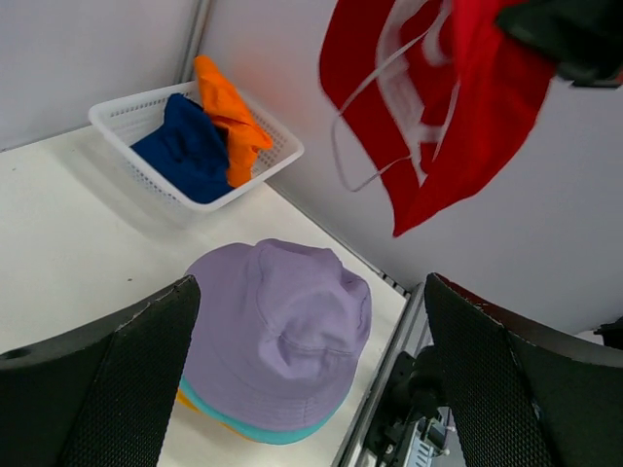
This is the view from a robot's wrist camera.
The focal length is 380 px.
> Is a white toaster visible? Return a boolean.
False
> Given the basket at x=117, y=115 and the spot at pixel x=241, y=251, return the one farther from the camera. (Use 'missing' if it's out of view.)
Of the basket at x=117, y=115 and the spot at pixel x=241, y=251, the one farther from the camera is the basket at x=117, y=115.
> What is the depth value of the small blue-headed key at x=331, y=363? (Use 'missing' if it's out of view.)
missing
